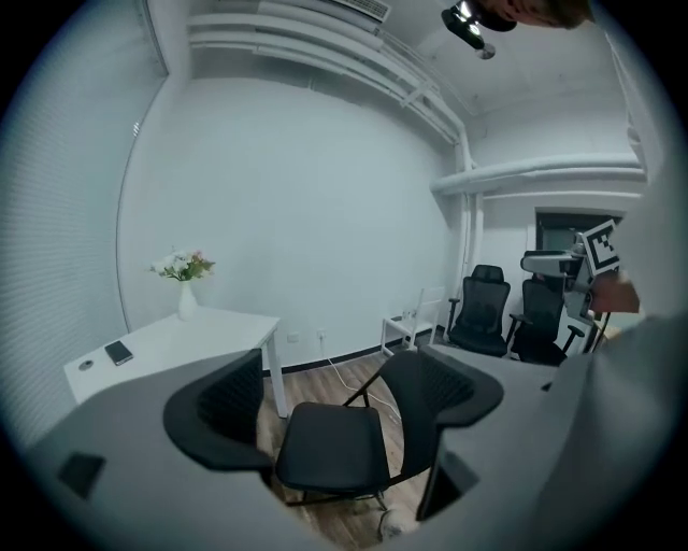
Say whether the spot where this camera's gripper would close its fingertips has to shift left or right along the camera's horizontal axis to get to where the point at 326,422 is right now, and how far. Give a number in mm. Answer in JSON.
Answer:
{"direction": "left", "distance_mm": 81}

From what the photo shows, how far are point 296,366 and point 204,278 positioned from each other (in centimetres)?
105.9

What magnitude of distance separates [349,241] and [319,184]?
1.765ft

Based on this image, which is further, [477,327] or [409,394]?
[477,327]

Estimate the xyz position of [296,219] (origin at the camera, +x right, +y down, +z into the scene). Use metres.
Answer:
(-0.358, -0.412, 1.168)

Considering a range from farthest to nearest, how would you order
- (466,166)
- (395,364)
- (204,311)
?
(466,166), (204,311), (395,364)

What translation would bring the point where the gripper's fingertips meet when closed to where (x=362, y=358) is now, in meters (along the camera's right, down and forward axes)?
(0.200, 0.867, 1.503)

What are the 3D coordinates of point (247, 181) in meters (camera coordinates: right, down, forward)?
(-0.680, -0.655, 0.966)

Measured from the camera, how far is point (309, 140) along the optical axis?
3.594 ft

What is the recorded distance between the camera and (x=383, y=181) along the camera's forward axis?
1462 millimetres

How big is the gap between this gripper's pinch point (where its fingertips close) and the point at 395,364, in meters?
0.587

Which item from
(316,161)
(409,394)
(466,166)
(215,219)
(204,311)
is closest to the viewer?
(409,394)

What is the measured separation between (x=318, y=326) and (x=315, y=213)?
3.141 feet

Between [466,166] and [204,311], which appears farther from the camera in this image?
[466,166]

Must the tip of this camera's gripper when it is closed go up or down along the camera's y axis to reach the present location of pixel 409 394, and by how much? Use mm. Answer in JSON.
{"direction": "down", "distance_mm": 339}

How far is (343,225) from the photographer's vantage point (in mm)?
1347

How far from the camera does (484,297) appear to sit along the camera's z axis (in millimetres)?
1393

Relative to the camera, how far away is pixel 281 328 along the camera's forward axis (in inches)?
48.83

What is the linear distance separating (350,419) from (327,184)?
1530 millimetres

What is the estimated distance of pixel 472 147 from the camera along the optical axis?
4.709 feet

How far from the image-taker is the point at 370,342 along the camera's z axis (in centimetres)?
168.7

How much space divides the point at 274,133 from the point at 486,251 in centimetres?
252.8

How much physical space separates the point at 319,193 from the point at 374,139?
88.7 cm

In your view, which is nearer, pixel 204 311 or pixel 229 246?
pixel 204 311

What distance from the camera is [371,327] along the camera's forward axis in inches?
65.33

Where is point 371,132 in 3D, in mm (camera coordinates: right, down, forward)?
(284, -1424, 1328)

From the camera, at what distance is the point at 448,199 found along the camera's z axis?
2021 millimetres
